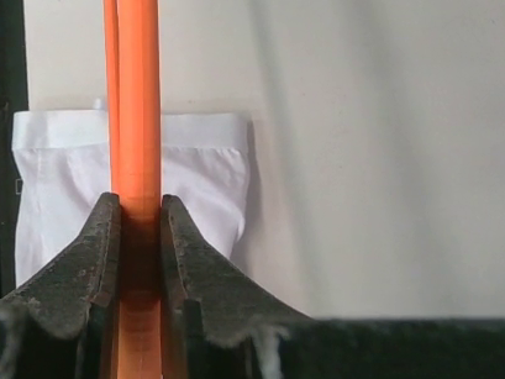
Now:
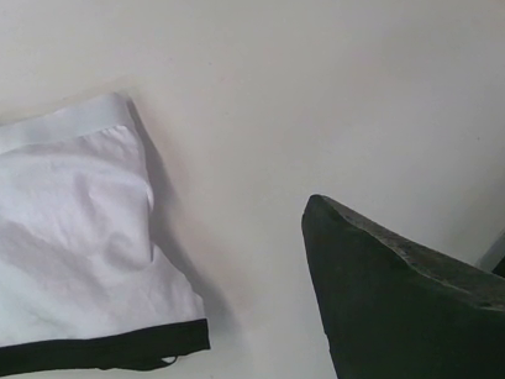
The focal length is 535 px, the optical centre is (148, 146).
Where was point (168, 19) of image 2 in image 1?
[315, 52]
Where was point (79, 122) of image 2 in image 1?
[198, 133]
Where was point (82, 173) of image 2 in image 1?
[186, 185]
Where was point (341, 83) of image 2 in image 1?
[467, 175]
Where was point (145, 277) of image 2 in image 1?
hidden
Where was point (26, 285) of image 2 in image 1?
hidden
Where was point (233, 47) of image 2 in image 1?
[370, 102]
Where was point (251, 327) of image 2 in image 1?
hidden
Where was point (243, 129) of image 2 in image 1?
[351, 188]
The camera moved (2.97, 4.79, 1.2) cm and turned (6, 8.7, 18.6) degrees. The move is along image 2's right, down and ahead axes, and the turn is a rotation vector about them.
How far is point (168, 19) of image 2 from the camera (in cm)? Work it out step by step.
In image 1: (315, 52)
Lens distortion: small
Corrected for the turn = (315, 52) rotated by (-6, -8.7, -18.6) degrees = (201, 77)
Shift in y = 77 - 19 = 58 px
Pixels from centre = 77 - 146 = -69 px
Depth = (focal length * move down - pixels from centre * move ahead) / shift = (535 * 4.79 - (-69) * 1.2) / 58 = (2562.65 - (-82.8)) / 58 = 2645.45 / 58 = 45.6 cm
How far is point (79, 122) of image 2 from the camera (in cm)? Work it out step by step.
In image 1: (198, 133)
Lens distortion: small
Corrected for the turn = (198, 133) rotated by (-6, -8.7, -18.6) degrees = (120, 186)
Shift in y = 186 - 122 = 64 px
Pixels from centre = 186 - 146 = 40 px
Depth = (focal length * move down - pixels from centre * move ahead) / shift = (535 * 4.79 - 40 * 1.2) / 64 = (2562.65 - 48) / 64 = 2514.65 / 64 = 39.3 cm
